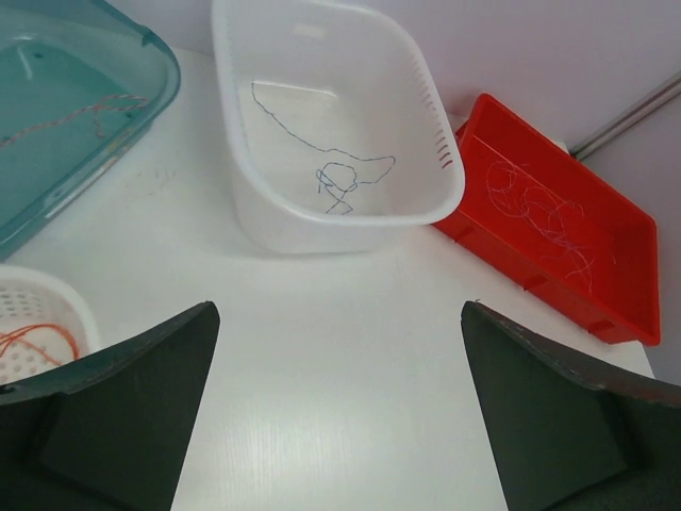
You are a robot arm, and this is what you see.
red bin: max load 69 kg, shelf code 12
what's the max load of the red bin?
69 kg
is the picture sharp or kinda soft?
a bit soft and grainy
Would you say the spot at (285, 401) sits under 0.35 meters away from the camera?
nope
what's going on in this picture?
a gripper's two dark fingers are over a white surface with teal, white and red containers around it, each holding some thin string or wire.
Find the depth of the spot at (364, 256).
0.589 meters, roughly.
